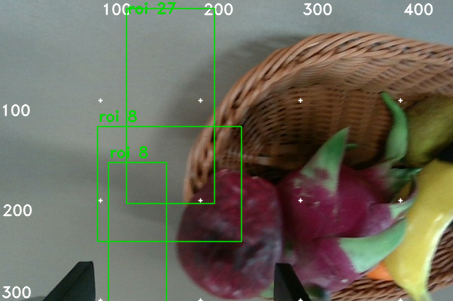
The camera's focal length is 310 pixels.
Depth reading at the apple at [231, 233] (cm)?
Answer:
17.7 cm
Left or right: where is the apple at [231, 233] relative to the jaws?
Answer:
right
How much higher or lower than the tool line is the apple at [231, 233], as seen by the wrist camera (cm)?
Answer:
2.1 cm up
